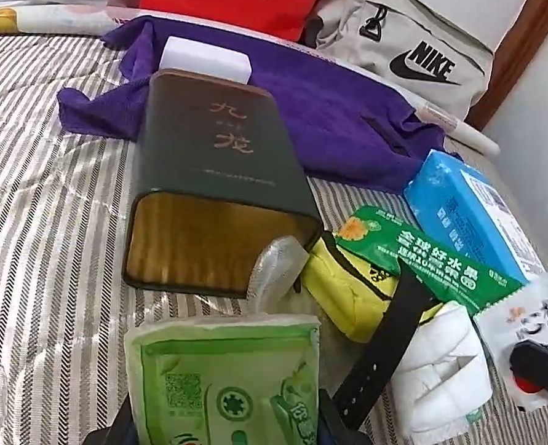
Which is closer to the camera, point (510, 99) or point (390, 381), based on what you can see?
point (390, 381)

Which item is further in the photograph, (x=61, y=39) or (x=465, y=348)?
(x=61, y=39)

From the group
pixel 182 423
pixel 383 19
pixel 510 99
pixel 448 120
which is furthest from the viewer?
pixel 510 99

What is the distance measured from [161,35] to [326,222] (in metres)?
0.27

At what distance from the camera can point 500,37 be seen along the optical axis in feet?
2.20

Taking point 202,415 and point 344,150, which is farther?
point 344,150

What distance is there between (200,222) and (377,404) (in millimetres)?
130

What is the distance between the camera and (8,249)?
0.507ft

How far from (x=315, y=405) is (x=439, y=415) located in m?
0.11

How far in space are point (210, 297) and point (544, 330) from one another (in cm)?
17.0

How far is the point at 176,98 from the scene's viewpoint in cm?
18.5

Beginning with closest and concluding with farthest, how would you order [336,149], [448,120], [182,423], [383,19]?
[182,423] < [336,149] < [383,19] < [448,120]

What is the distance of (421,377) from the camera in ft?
0.56

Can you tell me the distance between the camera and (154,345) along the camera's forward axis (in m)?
0.09

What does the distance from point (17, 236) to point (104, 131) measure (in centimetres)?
10.4

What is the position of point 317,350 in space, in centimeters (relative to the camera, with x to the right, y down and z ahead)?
(1.2, 3.4, 9.8)

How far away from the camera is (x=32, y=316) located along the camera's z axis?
13.7 centimetres

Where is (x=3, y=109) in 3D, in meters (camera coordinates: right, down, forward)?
(-0.202, -0.101, 0.231)

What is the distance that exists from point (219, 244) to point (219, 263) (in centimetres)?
1.4

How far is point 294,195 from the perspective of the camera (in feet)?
0.52

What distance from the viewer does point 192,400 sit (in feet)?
0.28

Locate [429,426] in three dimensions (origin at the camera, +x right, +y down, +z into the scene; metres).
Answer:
(0.082, 0.097, 0.158)

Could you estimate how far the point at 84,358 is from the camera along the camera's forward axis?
135 millimetres
